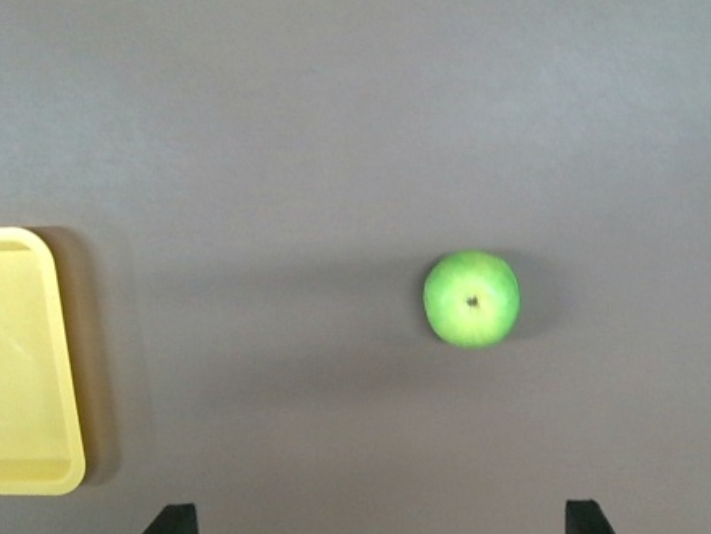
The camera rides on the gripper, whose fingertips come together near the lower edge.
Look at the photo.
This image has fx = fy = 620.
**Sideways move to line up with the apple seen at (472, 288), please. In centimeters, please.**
Right 5.1 cm

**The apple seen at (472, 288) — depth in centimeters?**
48.2 cm

